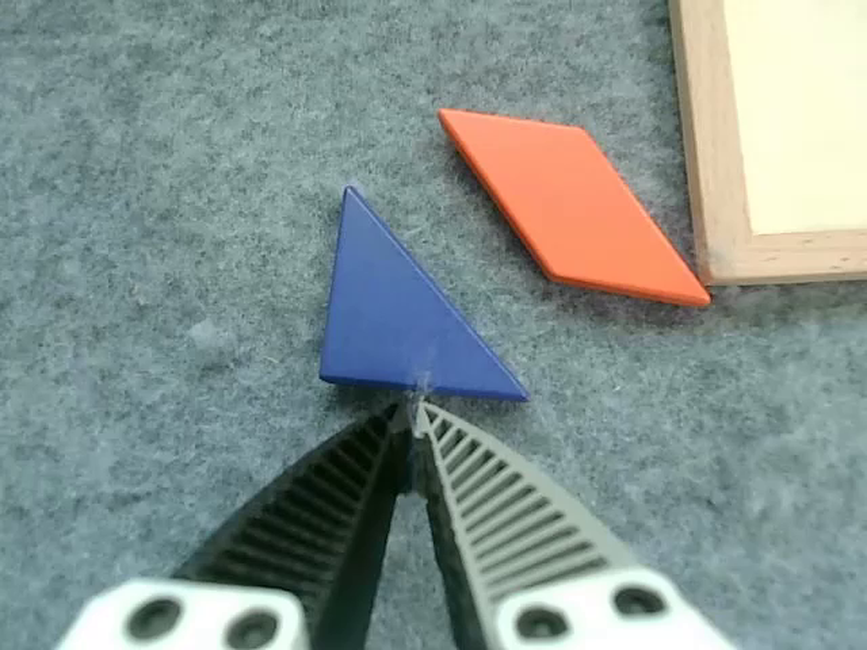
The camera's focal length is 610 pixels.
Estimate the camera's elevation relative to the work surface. Approximately 14.0 centimetres
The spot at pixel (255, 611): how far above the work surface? Approximately 6.6 centimetres
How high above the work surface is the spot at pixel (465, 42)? Approximately 0.0 centimetres
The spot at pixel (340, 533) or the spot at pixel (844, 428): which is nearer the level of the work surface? The spot at pixel (844, 428)
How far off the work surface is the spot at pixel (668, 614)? Approximately 6.2 centimetres
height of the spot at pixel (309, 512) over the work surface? Approximately 4.2 centimetres
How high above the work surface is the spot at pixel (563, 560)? Approximately 5.3 centimetres
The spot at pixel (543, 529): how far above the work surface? Approximately 4.7 centimetres
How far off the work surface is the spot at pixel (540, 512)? Approximately 4.4 centimetres
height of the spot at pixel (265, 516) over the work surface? Approximately 4.7 centimetres
